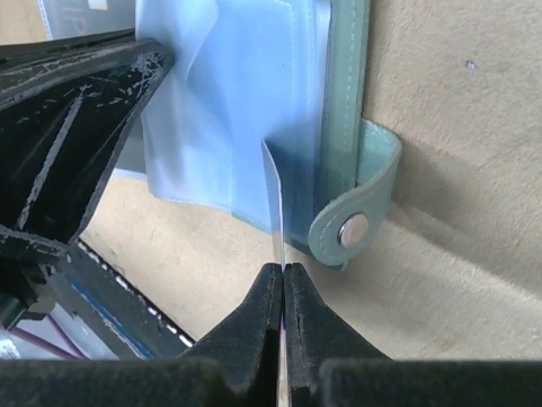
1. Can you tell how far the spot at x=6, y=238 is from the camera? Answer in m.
about 0.157 m
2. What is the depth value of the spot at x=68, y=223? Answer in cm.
about 17.6 cm
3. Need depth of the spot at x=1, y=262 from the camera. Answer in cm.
about 16.3 cm
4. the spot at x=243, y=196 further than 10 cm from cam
yes
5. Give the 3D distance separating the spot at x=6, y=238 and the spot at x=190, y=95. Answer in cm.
about 8.1 cm
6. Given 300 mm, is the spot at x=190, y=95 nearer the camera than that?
yes
